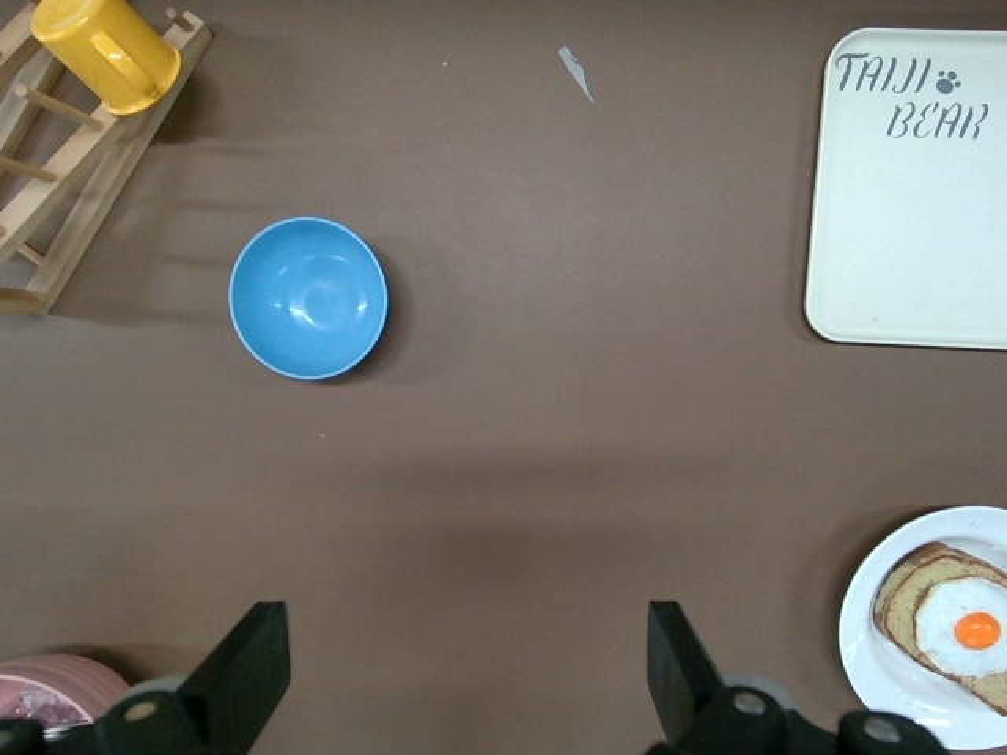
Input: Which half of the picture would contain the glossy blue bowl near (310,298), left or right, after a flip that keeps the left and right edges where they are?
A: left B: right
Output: A: left
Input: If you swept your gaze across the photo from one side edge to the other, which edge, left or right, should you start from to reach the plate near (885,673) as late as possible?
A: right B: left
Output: B: left
